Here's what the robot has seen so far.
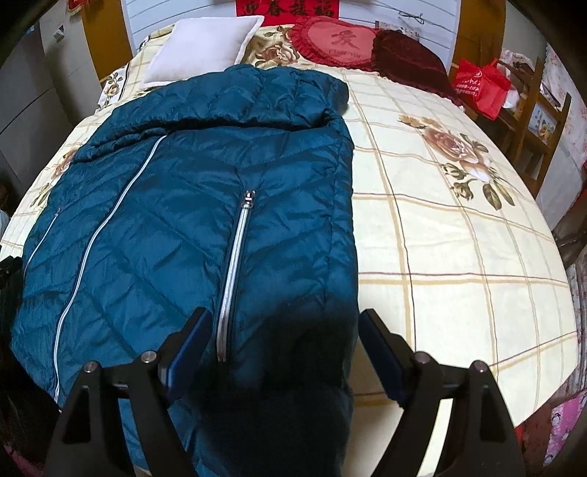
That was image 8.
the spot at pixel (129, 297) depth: 14.7 cm
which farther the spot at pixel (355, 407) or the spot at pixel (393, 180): the spot at pixel (393, 180)
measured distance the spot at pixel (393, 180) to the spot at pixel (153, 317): 28.1 cm
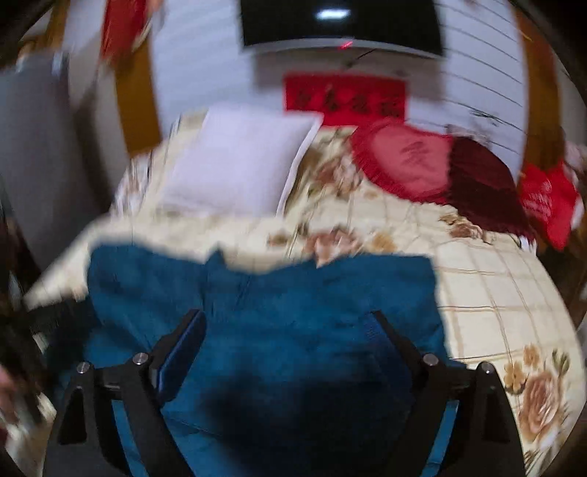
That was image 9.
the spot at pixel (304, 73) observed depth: 65.7 cm
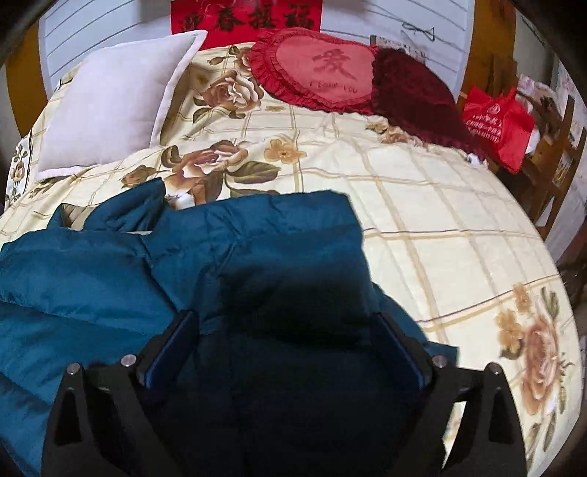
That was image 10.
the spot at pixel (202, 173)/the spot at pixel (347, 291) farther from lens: the spot at pixel (202, 173)
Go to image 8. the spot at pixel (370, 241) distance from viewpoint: 19.2 cm
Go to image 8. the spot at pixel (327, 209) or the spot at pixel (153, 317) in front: the spot at pixel (153, 317)
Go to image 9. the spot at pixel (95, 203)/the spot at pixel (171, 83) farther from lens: the spot at pixel (95, 203)
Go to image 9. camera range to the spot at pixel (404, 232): 45.2 cm
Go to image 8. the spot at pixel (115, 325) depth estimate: 13.5 cm
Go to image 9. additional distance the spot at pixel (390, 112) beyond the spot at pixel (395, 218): 10.0 cm
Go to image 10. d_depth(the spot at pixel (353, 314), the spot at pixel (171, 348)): 4.1 cm
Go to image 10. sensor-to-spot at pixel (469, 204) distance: 25.4 cm
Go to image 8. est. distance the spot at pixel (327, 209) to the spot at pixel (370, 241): 5.0 cm
